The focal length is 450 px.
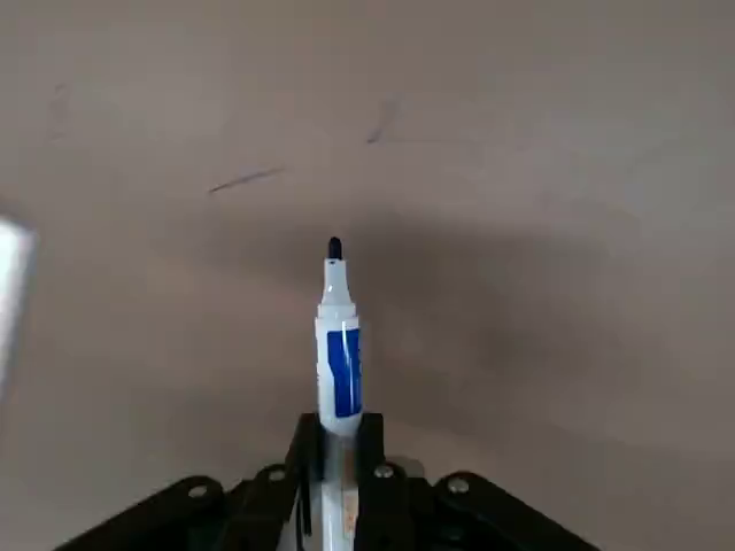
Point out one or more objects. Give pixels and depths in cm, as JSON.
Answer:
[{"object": "marker", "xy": [337, 344], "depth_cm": 13.7}]

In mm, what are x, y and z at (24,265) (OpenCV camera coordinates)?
(-213, -7, 273)

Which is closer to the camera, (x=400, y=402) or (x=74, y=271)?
(x=400, y=402)

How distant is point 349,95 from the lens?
202 mm

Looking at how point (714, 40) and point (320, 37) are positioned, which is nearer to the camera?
point (714, 40)

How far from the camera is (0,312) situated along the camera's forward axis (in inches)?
11.02

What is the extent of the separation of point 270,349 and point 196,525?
133mm

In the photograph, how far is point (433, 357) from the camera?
0.203 meters

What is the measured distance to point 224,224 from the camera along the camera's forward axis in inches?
9.01

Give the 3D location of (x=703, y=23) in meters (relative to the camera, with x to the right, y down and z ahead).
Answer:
(0.121, -0.092, 0.161)

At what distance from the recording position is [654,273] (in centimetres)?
17.4

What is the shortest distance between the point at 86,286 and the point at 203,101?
131mm

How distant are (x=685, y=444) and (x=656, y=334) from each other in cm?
4.6

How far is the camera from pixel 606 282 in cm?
17.9

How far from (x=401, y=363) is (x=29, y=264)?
0.783 feet

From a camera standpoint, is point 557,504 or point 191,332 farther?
point 191,332

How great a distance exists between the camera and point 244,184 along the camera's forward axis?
223mm

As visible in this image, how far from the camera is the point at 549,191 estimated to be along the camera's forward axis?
18.2 centimetres
